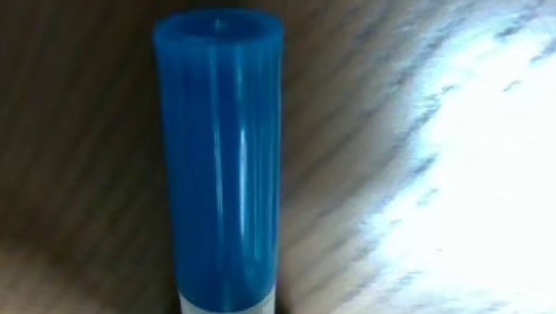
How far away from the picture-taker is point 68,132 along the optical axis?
0.236 ft

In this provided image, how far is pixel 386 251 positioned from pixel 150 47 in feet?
0.160

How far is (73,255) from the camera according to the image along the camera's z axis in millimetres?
84

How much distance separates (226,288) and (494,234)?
4.3 cm

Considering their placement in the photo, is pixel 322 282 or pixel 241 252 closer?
pixel 241 252

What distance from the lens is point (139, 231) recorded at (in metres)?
0.081

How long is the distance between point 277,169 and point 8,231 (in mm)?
50

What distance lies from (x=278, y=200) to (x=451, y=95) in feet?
0.088

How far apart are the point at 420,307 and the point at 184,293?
0.142ft

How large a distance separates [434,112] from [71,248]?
0.062 m

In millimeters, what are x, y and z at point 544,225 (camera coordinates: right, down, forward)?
(41, 11, 80)

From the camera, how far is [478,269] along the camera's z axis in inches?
3.33

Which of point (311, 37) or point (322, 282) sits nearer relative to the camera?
point (311, 37)

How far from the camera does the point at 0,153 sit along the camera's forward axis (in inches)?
2.91

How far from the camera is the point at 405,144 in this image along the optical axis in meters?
0.073

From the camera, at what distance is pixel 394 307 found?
0.090 metres

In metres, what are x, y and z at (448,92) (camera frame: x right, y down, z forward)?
(0.022, -0.008, 0.068)

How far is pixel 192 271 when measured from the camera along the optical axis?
69 mm

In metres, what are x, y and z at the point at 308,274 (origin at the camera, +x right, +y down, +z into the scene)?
(0.005, 0.020, 0.086)

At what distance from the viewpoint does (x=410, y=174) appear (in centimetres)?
7.5
